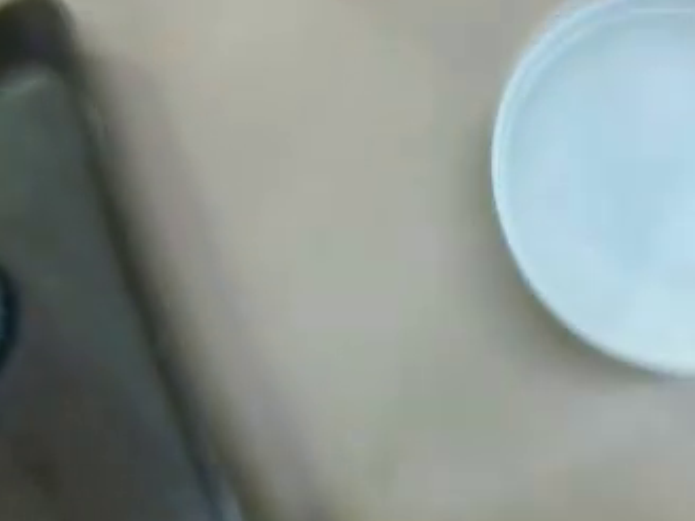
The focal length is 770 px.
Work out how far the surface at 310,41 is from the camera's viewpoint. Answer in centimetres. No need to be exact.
Approximately 27 centimetres.
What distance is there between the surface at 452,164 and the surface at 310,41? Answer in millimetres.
Approximately 69 millimetres.
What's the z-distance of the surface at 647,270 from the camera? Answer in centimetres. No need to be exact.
Approximately 22 centimetres.
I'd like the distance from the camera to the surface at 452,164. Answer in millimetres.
Approximately 253 millimetres.
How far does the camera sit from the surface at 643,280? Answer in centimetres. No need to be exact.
Approximately 22 centimetres.
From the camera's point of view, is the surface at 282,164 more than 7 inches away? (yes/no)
Yes.
